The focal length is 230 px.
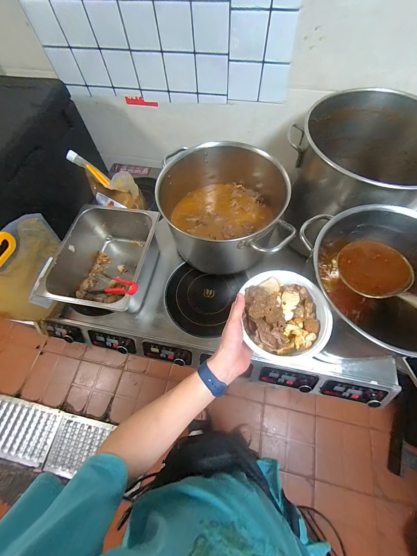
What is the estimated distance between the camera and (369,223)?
528mm

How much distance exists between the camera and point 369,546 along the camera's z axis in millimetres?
1193

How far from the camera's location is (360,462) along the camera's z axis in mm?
1328

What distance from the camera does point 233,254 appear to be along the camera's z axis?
0.712 meters

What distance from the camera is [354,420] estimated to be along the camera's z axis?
1383 millimetres

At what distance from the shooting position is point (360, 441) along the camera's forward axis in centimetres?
135.6

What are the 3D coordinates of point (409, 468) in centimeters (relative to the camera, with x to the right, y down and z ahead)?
(108.4, 103.3, 122.3)

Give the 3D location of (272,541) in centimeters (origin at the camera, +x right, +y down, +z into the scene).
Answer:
(8.8, 36.6, 31.3)

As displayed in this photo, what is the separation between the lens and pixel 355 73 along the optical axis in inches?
24.60

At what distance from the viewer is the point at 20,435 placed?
4.421 ft

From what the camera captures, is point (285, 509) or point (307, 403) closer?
point (285, 509)

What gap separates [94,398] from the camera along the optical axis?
1386mm

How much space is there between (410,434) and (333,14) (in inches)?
73.51

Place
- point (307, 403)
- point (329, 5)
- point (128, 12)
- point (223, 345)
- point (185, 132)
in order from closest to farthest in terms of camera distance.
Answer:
1. point (223, 345)
2. point (329, 5)
3. point (128, 12)
4. point (185, 132)
5. point (307, 403)

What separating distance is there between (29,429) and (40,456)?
180mm

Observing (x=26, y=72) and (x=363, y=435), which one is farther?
(x=363, y=435)

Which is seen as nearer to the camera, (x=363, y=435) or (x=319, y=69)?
(x=319, y=69)

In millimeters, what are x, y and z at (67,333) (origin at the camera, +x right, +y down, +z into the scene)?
(-447, 178, 718)

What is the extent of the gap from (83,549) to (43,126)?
968 mm

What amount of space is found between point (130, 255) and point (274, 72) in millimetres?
734

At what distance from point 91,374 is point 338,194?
5.284 ft

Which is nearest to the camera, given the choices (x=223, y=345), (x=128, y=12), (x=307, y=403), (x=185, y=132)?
(x=223, y=345)

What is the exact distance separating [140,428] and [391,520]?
5.540ft
